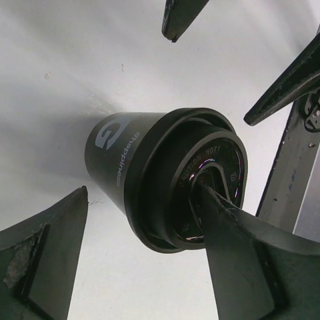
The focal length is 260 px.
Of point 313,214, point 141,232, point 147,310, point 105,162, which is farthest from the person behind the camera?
point 313,214

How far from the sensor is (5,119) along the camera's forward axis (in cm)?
17.6

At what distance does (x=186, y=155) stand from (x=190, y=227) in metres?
0.042

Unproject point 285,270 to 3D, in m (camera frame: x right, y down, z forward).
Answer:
(0.028, 0.025, 0.060)

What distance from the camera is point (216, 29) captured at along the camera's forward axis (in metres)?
0.298

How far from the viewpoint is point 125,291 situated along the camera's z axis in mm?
250

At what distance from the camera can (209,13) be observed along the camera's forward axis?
0.288 m

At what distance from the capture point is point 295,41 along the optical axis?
1.368 feet

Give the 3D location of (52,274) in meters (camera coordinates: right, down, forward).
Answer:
(-0.039, 0.041, 0.091)

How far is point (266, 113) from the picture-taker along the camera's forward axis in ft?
0.416

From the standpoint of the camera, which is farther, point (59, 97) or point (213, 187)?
point (59, 97)

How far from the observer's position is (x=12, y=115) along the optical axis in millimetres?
178

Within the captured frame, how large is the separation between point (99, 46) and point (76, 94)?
0.046 meters

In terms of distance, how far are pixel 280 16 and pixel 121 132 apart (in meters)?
0.352

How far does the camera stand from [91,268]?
225 mm

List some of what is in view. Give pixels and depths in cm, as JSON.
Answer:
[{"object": "coffee", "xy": [149, 167], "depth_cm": 13.1}]

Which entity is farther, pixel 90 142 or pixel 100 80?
pixel 100 80

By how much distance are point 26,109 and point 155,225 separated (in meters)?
0.128
